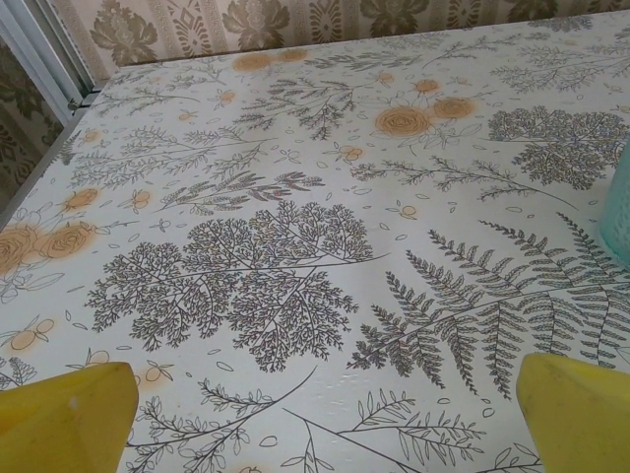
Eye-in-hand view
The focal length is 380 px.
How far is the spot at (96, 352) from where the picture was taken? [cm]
roughly 18.6 cm
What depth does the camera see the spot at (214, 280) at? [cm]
roughly 20.7 cm
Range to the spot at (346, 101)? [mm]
roughly 314 mm
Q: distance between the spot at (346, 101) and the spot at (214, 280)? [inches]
roughly 7.5 in
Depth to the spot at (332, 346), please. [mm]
roughly 174 mm
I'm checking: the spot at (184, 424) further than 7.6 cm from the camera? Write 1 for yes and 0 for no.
1
